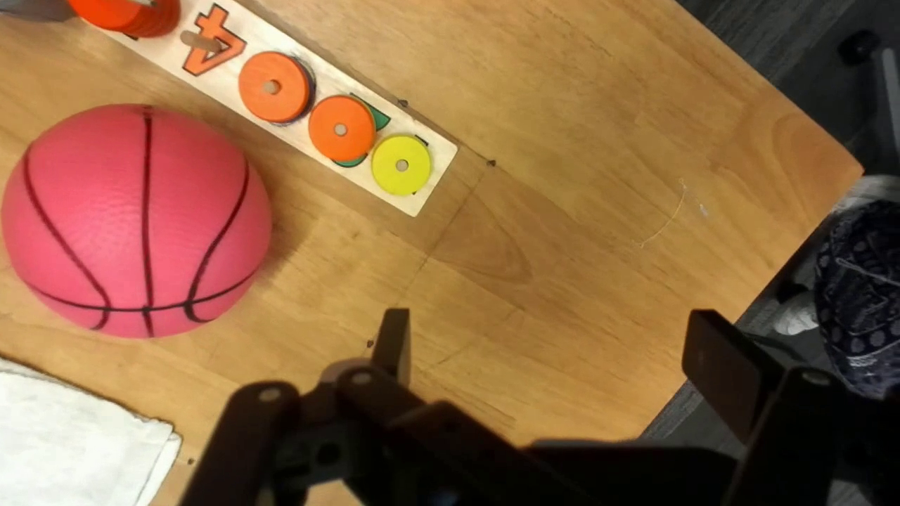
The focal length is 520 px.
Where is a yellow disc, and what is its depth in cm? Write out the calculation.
Pixel: (402, 178)
Edge pixels: (370, 165), (432, 165)
Apparent span = 432 - 370 = 62 px
True span ≈ 3.7 cm
Depth = focal length × true span / apparent span = 520 × 3.7 / 62 = 31.0 cm
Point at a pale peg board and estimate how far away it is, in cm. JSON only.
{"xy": [439, 161], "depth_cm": 32.3}
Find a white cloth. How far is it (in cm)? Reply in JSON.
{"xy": [62, 429], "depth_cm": 36.2}
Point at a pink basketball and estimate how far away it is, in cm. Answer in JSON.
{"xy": [140, 222], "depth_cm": 22.3}
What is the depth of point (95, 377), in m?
0.359
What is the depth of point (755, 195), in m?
0.363
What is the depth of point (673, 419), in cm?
158.7
